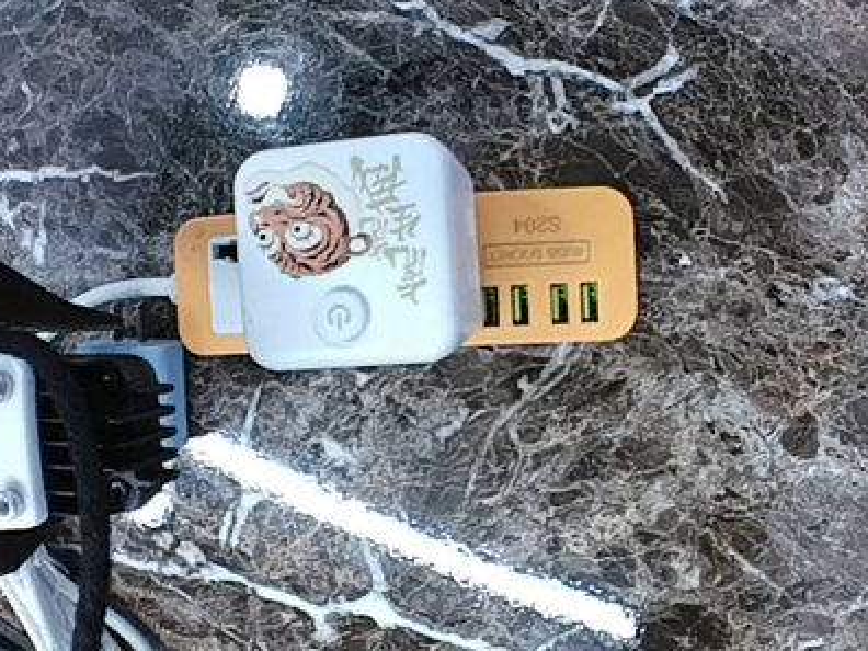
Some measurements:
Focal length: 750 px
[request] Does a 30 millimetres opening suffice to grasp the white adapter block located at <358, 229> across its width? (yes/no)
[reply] no
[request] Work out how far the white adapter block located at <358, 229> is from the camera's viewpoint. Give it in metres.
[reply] 0.18 metres from the camera.
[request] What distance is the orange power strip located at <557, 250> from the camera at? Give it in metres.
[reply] 0.23 metres.
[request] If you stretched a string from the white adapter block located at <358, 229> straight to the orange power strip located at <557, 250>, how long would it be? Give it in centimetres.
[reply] They're about 8 centimetres apart.
